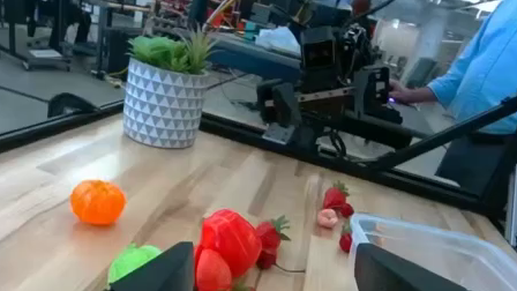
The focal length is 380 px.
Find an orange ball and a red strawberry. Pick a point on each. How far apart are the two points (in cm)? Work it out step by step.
Orange ball: pixel (96, 199), depth ~ 36.9 cm
Red strawberry: pixel (335, 196), depth ~ 57.0 cm
Difference in the image plane ~ 28.6 cm
Depth difference = 57.0 - 36.9 = 20.1 cm
Straight-line distance = sqrt(difference in the image plane**2 + depth difference**2) = sqrt(28.6**2 + 20.1**2) = 35.0 cm
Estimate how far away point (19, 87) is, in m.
3.35
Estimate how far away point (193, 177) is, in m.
0.56
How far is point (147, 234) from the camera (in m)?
0.40
